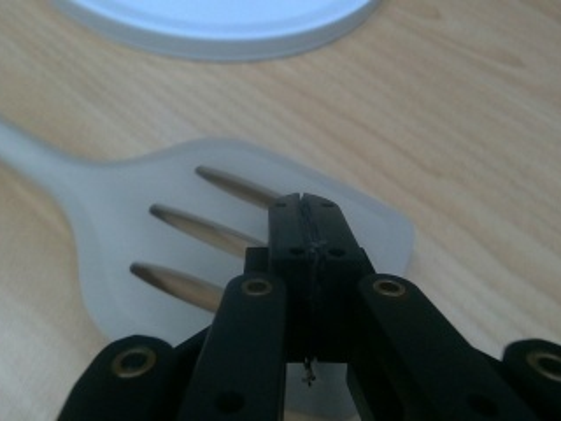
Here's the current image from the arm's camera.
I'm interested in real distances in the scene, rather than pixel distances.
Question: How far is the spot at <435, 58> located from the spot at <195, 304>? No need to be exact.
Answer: 7 inches.

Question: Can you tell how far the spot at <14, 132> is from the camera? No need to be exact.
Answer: 6 inches.

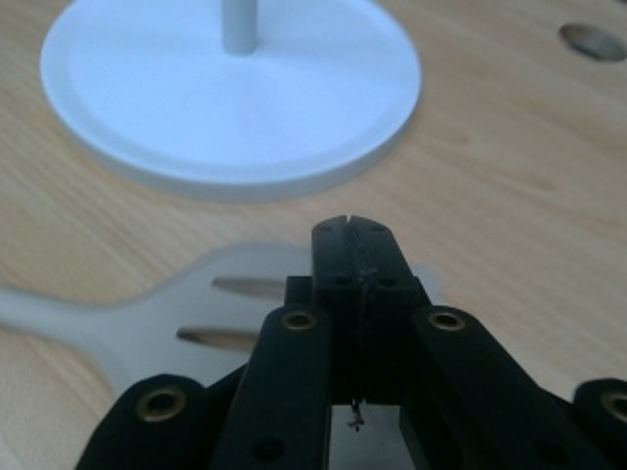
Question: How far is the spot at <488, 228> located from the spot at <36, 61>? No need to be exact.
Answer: 10 inches.

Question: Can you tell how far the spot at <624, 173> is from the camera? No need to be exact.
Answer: 9 inches.

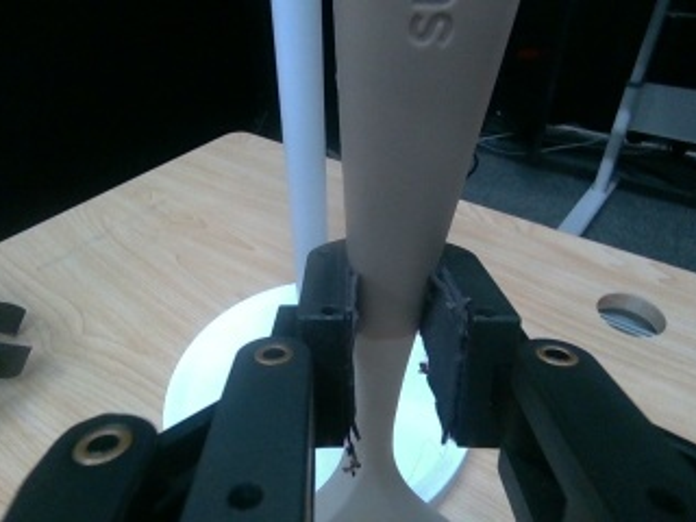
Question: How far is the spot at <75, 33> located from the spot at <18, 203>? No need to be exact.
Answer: 18 inches.

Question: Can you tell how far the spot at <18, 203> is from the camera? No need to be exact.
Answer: 48 inches.

